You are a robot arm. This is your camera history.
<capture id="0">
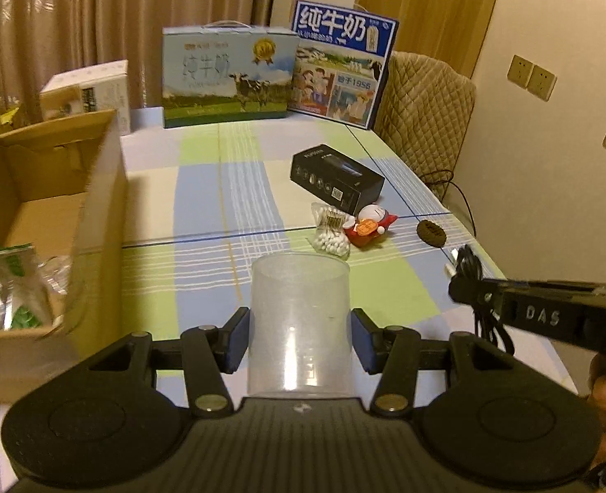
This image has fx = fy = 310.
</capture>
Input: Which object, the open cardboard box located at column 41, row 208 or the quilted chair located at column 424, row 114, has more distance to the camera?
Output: The quilted chair.
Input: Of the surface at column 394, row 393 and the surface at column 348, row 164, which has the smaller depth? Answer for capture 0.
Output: The surface at column 394, row 393.
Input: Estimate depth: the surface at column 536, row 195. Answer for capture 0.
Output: 71.0 cm.
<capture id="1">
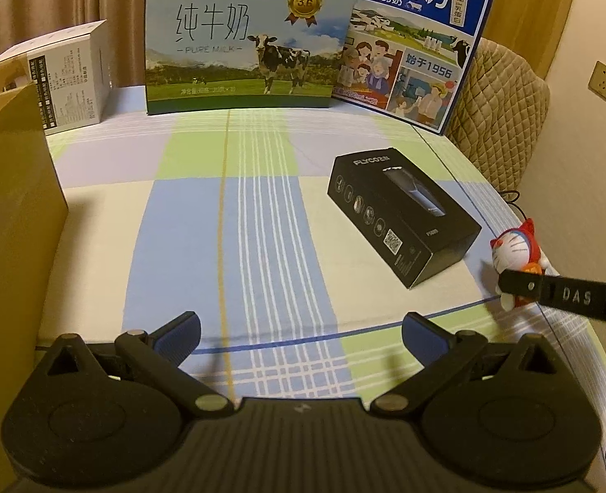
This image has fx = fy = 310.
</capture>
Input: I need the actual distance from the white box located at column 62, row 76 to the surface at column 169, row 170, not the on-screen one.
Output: 21.7 cm.
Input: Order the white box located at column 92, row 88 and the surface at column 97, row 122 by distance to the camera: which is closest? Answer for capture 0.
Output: The surface at column 97, row 122.
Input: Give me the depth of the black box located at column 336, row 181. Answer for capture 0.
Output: 43.1 cm.
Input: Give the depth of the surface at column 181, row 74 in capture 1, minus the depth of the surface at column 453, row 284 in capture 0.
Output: 12.7 cm.
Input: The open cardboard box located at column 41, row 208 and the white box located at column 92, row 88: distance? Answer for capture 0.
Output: 24.2 cm.
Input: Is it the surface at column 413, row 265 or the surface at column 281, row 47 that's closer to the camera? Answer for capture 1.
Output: The surface at column 413, row 265.
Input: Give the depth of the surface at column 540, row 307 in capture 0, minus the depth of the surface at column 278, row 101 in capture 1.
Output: -29.9 cm.
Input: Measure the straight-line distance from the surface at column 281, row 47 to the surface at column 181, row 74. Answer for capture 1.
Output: 13.6 cm.
